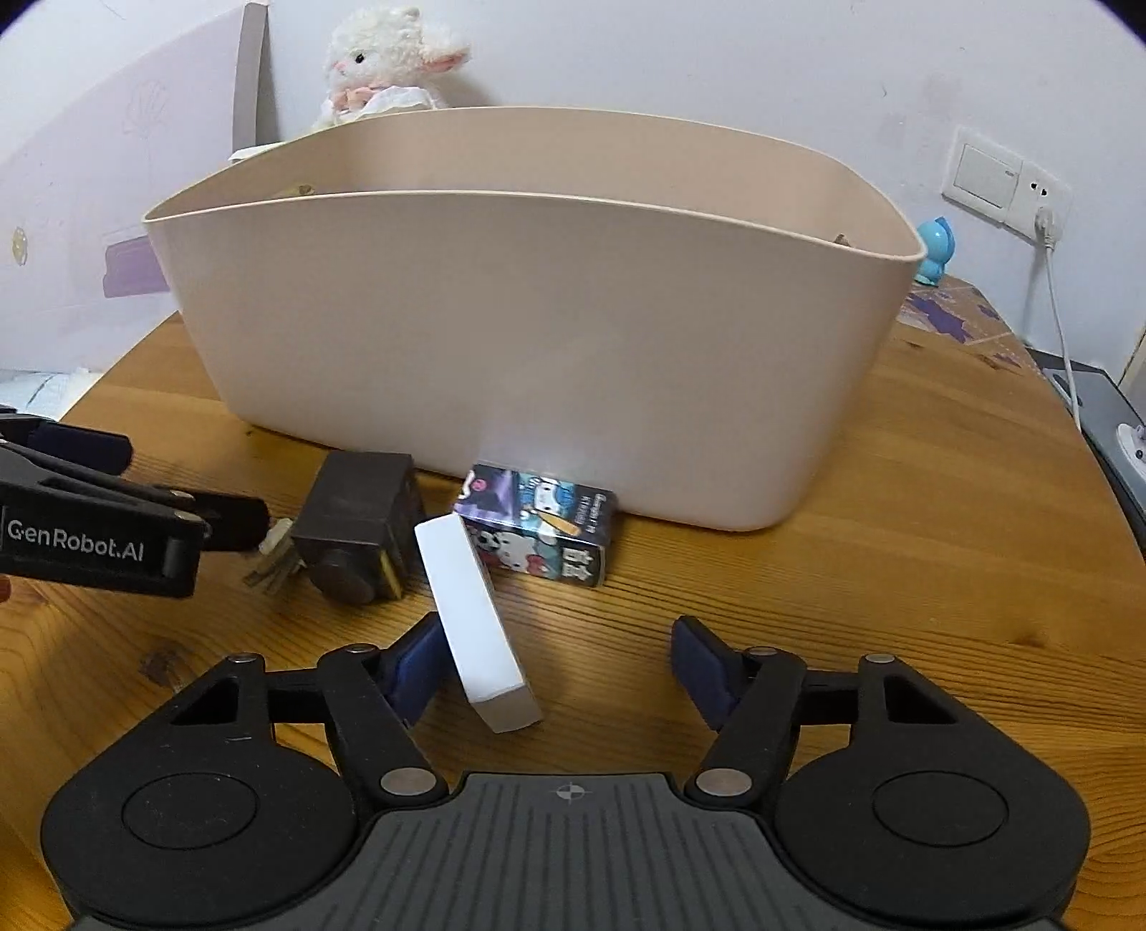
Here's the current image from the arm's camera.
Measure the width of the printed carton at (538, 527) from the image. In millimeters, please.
around 34 millimeters

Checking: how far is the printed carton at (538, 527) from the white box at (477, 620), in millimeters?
around 42 millimeters

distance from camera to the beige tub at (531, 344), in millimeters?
around 142 millimeters

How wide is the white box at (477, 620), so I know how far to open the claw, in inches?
around 0.6 inches

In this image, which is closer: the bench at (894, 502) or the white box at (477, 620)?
the white box

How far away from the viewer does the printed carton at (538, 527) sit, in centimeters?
around 17.1 centimeters

